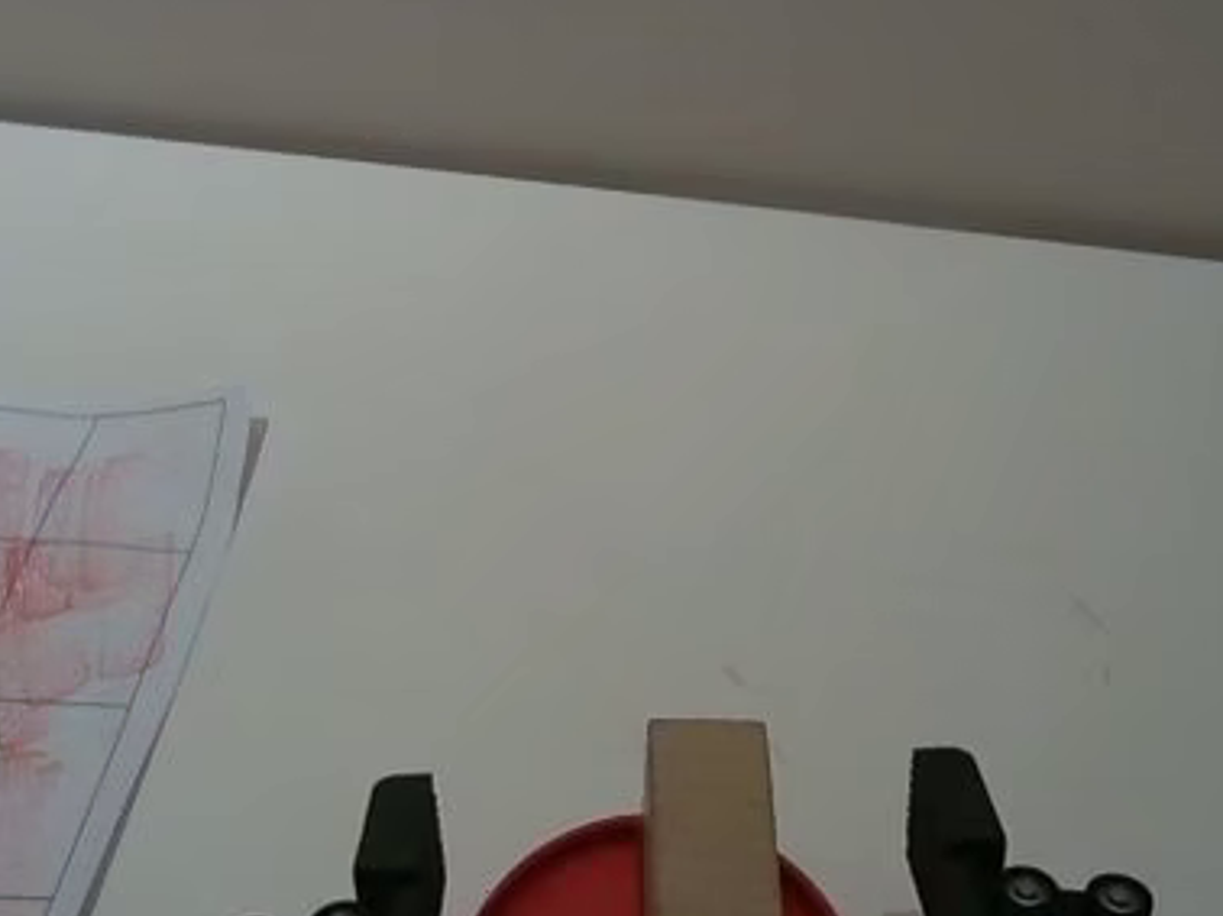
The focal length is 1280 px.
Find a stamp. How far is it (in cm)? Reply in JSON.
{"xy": [706, 885], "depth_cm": 15.6}
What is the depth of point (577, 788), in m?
0.23
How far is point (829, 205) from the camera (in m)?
0.36
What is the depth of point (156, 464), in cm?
27.1
